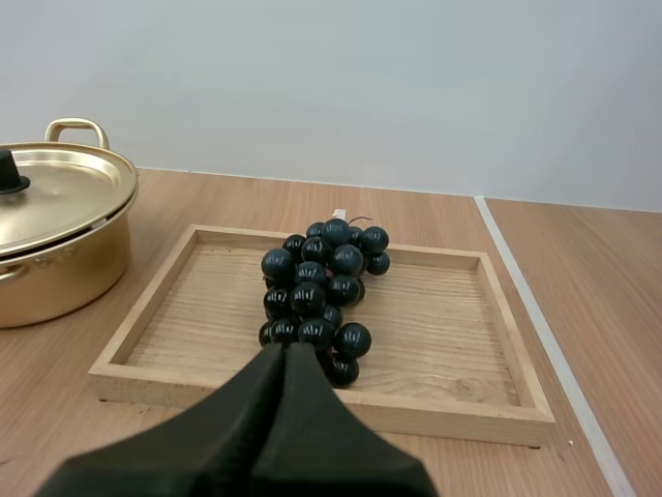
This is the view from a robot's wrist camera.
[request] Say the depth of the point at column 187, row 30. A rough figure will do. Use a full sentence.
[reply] Relative to the camera, the point at column 187, row 30 sits at a depth of 40cm.
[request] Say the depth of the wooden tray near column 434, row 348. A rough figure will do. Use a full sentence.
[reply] Measured from the camera, the wooden tray near column 434, row 348 is 28cm away.
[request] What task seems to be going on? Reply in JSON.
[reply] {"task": "picking up or placing something at the wooden tray"}
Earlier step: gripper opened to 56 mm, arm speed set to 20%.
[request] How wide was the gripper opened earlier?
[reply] 56 mm
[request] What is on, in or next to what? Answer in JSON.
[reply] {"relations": ["grapes in the tray", "tray on the table", "pot on the table", "lid on the pot", "pot next to the tray"]}
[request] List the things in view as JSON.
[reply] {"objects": ["bunch of dark grapes", "wooden tray", "gold pot with lid", "wooden table", "black gripper"]}
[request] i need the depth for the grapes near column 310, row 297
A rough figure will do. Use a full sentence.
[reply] The camera sees the grapes near column 310, row 297 at a depth of 23cm.
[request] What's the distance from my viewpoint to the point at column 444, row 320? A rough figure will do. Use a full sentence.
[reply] From the viewpoint of this photo, the point at column 444, row 320 is 30cm away.
